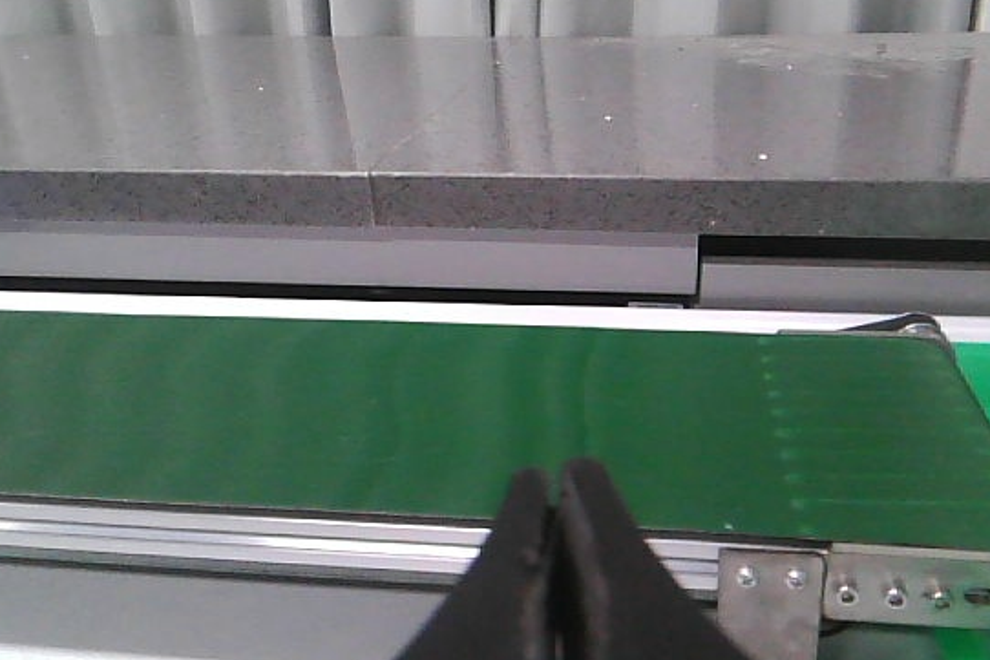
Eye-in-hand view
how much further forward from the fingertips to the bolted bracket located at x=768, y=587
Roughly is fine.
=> approx. 15 cm
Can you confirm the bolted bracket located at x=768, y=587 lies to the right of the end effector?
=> yes
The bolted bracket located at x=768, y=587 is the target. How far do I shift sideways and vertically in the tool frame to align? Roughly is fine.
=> 7 cm to the right; 13 cm down
